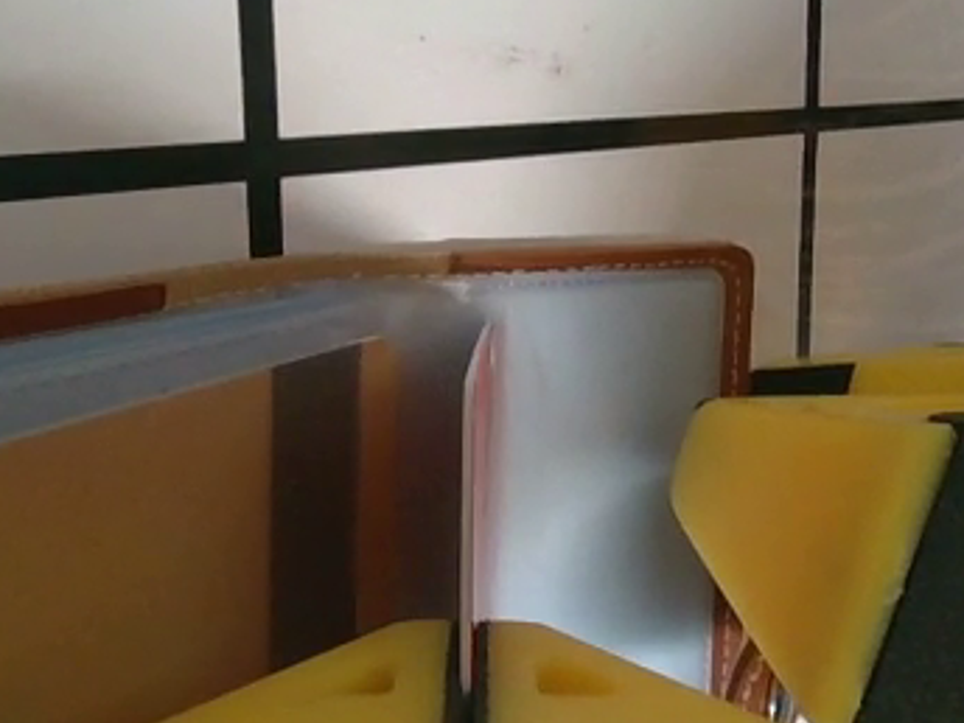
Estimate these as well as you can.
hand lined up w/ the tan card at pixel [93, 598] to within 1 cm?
no
